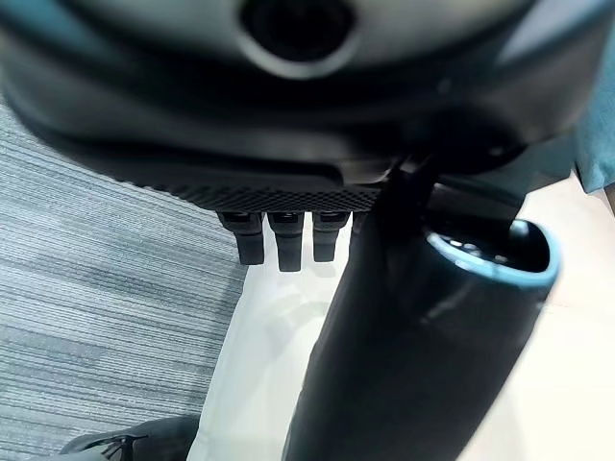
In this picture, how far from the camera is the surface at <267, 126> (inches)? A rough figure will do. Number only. 2
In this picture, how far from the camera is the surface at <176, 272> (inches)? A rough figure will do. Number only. 22
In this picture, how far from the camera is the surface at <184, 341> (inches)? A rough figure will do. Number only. 20
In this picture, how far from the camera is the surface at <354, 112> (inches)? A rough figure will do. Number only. 2
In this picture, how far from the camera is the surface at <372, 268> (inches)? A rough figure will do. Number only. 3
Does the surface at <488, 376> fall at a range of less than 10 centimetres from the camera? Yes.
